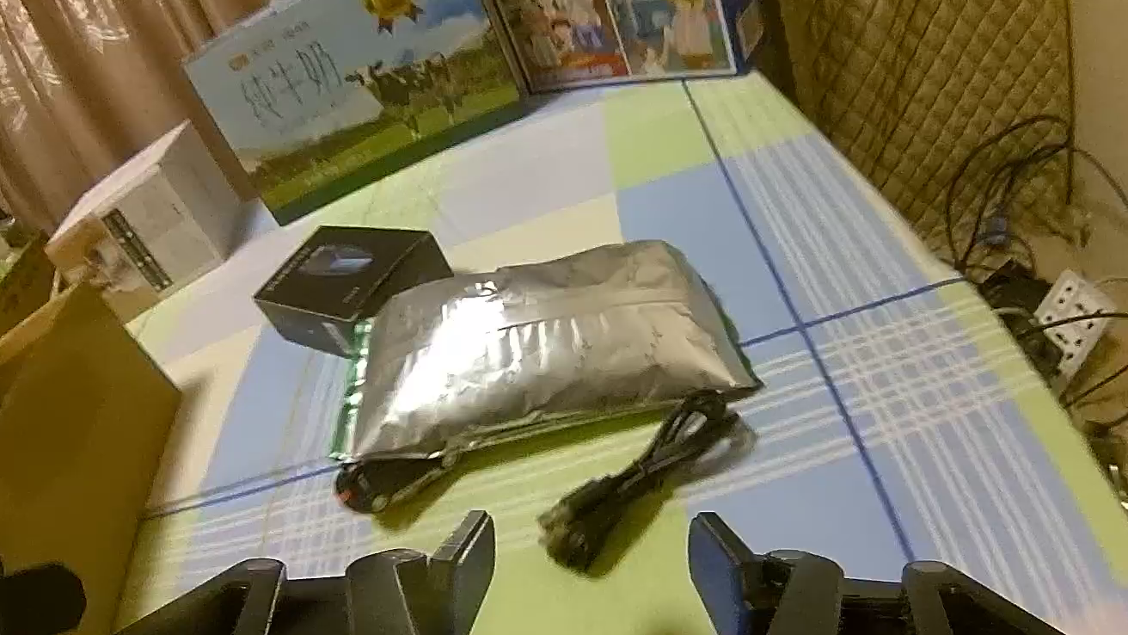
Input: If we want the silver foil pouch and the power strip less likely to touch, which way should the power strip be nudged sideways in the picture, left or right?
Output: right
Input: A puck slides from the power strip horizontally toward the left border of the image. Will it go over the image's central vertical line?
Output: yes
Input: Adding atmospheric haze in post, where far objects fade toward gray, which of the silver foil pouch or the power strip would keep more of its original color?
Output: the silver foil pouch
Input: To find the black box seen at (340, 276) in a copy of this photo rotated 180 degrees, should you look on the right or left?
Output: right
